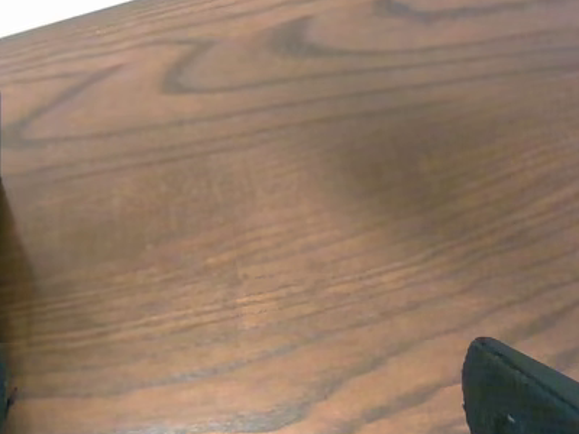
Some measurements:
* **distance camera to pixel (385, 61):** 335 mm.
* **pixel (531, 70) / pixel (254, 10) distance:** 198 mm.
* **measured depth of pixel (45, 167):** 330 mm.
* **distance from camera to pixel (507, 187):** 301 mm.
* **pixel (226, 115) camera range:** 332 mm.
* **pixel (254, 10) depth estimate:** 359 mm.
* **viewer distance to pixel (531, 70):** 324 mm.
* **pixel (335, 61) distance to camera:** 339 mm.
